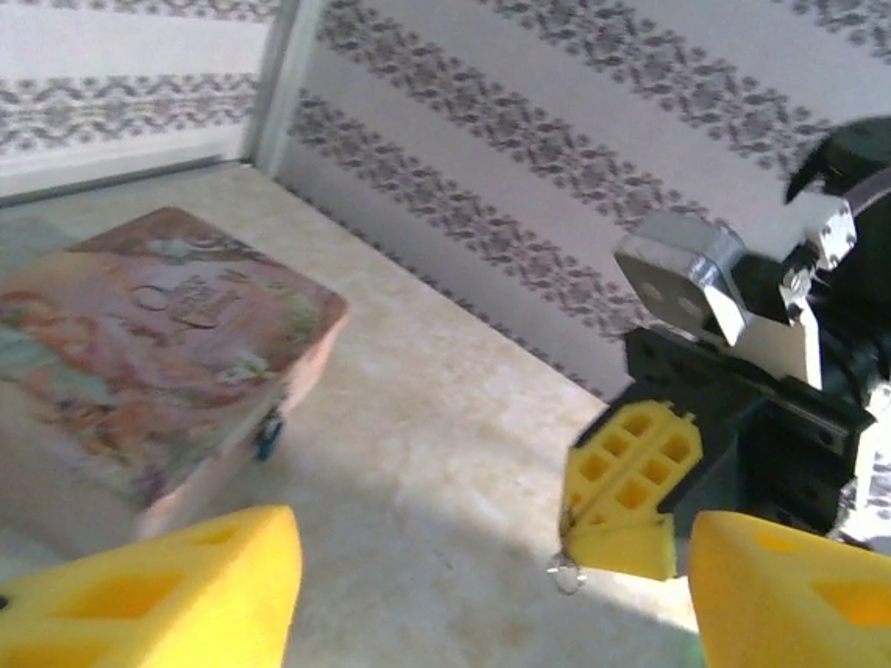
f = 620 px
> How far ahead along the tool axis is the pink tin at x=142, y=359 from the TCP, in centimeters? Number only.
25.9
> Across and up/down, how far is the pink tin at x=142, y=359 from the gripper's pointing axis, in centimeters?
21.9 to the left, 12.0 down
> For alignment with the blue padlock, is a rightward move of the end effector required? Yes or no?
No
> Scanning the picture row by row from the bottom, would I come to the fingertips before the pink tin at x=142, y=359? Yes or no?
Yes
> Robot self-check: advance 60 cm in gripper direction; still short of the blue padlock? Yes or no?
No
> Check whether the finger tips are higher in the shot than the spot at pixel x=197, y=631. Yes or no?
Yes
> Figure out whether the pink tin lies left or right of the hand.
left
